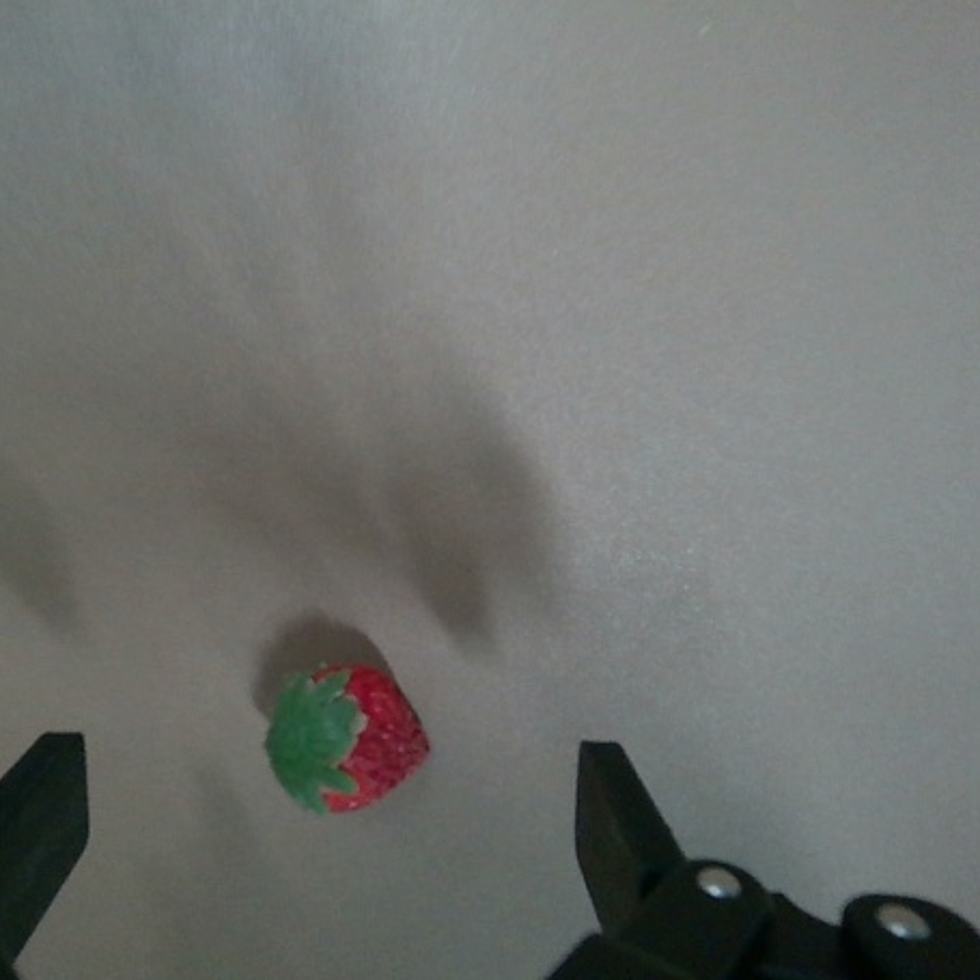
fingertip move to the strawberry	Right by 0 centimetres, up by 1 centimetre and forward by 1 centimetre
